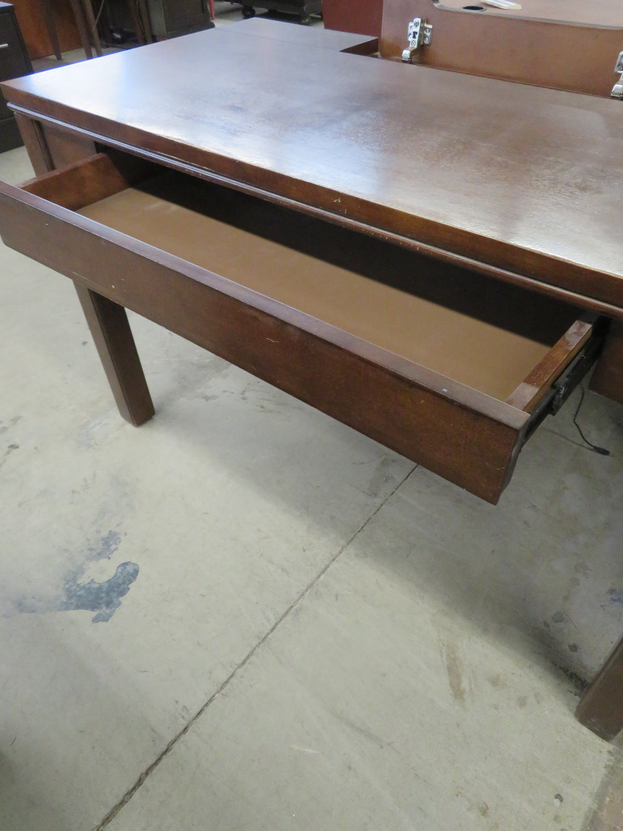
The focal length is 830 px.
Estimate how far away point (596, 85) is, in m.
1.132
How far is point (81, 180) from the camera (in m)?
1.119
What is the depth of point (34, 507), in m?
1.262
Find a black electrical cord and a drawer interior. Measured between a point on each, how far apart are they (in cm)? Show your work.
Black electrical cord: at (580, 431), depth ≈ 137.7 cm
Drawer interior: at (338, 277), depth ≈ 103.3 cm
Offset across the image ≈ 45.6 cm
Depth offset = 137.7 - 103.3 = 34.4 cm
Distance = √(offset across the image² + depth offset²) = √(45.6² + 34.4²) = 57.1 cm
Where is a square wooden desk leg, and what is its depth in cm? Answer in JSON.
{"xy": [118, 355], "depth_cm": 130.0}
